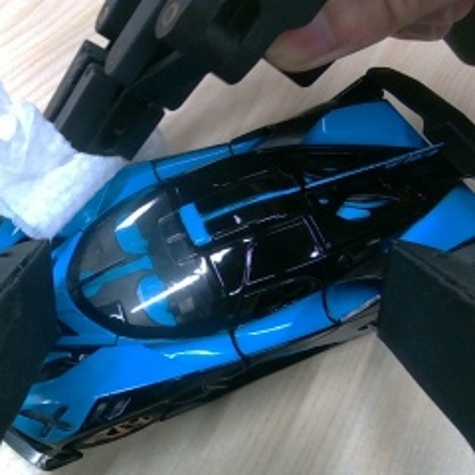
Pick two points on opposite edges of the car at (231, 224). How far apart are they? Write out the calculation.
Physical size ~ 5.4 cm
Opposite edges: (200, 151), (291, 362)
Size in the image = sqrt((291 - 200)**2 + (362 - 151)**2) = 230 px
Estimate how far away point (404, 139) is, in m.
0.106
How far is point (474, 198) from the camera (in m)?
0.099
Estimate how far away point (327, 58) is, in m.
0.101
